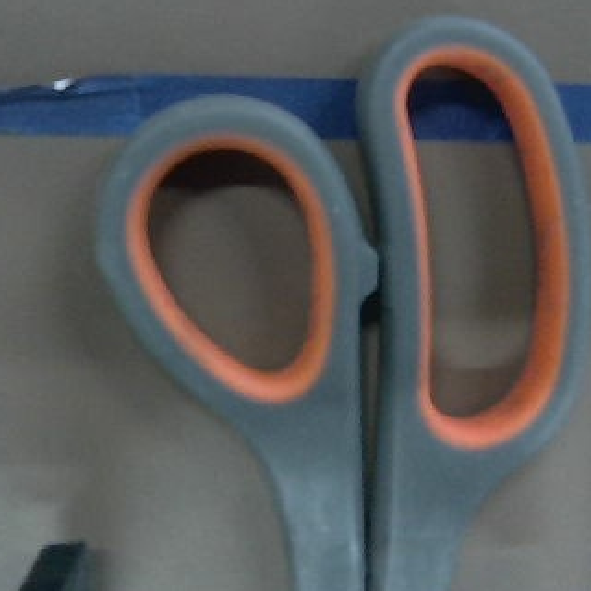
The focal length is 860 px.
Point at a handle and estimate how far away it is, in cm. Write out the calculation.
Pixel: (440, 462)
Edge pixels: (383, 340), (586, 333)
Size in pixels = √((586 - 383)² + (340 - 333)²) = 203 px
Real size ≈ 3.6 cm
Depth = focal length · real size / size in pixels = 860 · 3.6 / 203 = 15.3 cm
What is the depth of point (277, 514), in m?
0.147
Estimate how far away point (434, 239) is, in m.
0.145
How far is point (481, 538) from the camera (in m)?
0.152
